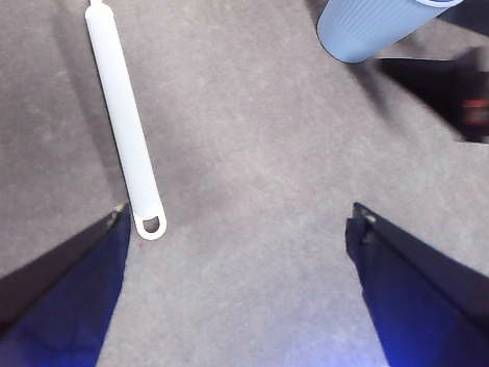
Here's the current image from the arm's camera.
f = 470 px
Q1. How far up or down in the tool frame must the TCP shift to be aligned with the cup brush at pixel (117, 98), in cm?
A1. The gripper should go 2.4 cm down.

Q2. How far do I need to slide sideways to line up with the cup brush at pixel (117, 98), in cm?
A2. It's 8.5 cm to the left.

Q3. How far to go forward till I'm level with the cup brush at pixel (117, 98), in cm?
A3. 19.4 cm in the pointing direction.

